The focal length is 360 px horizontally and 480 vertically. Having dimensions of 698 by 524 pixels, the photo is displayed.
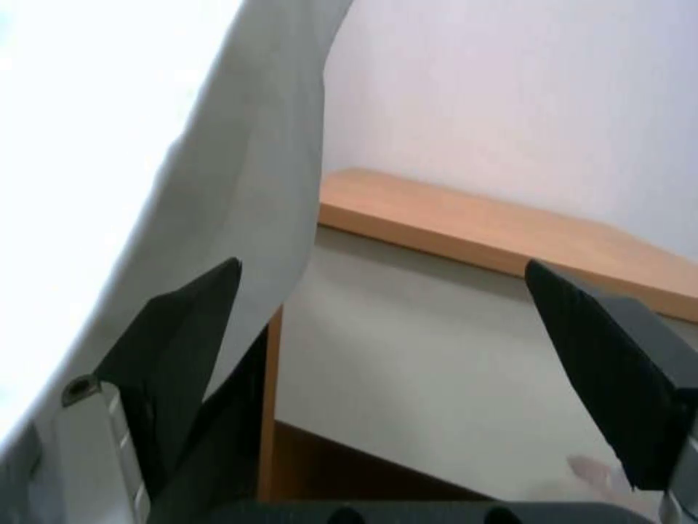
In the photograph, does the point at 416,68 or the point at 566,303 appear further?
the point at 416,68

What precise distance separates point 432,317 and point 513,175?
1.164ft

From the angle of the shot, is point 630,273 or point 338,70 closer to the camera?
point 630,273

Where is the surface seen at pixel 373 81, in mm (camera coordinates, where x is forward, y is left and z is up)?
(559, -36, 209)

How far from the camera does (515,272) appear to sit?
0.24 m

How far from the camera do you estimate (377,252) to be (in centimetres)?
26.5

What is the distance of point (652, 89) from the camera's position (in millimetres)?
481

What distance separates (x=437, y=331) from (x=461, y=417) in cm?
5.8

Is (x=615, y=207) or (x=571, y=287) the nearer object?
(x=571, y=287)

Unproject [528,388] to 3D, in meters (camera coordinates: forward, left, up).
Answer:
(0.261, -0.132, -0.072)

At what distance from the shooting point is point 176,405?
86 mm

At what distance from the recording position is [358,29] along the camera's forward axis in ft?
1.80

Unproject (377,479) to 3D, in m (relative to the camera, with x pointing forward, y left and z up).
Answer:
(0.580, -0.045, -0.273)

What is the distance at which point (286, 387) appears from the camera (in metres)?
0.31

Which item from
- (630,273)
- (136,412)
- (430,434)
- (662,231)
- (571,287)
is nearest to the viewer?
(136,412)

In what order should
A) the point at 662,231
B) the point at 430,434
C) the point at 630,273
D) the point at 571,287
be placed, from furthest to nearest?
the point at 662,231, the point at 430,434, the point at 630,273, the point at 571,287

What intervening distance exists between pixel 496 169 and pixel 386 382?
0.37 metres

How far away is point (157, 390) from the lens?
78 mm

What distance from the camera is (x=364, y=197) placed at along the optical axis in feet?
1.06

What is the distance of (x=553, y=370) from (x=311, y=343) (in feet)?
0.60

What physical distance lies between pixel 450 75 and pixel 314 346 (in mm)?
397

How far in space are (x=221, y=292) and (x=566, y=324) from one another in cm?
10.3

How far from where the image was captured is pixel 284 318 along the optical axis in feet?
0.98
